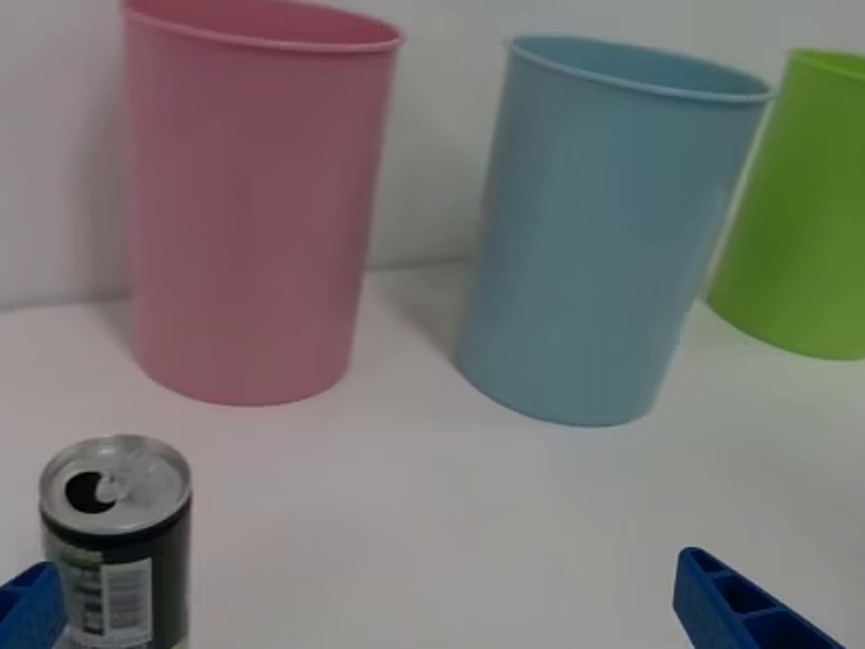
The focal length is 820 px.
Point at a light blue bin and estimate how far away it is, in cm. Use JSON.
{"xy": [604, 200], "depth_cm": 47.2}
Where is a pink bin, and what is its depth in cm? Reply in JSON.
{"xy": [254, 163], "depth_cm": 44.4}
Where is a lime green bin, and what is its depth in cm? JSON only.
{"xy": [805, 242], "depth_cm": 65.8}
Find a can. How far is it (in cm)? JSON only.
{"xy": [119, 533], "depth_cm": 27.1}
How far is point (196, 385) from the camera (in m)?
0.524
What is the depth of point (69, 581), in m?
0.282
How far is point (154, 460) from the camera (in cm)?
30.5
